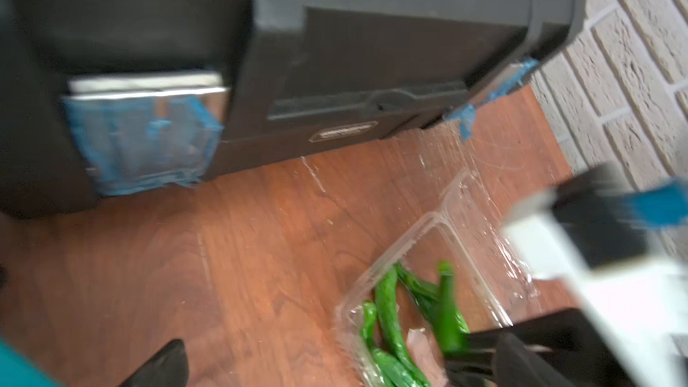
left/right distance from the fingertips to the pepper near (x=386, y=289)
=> 0.035 m right, more or less.
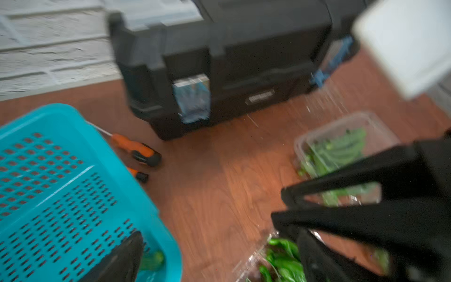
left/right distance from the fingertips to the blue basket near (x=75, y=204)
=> 0.233 m left, more or less.
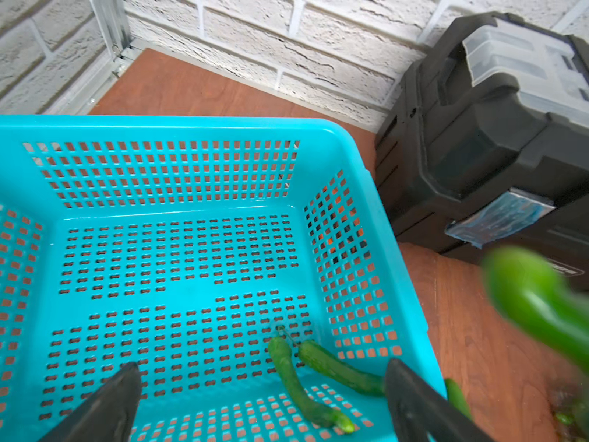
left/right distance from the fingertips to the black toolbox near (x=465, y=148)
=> 0.169 m right, more or less.
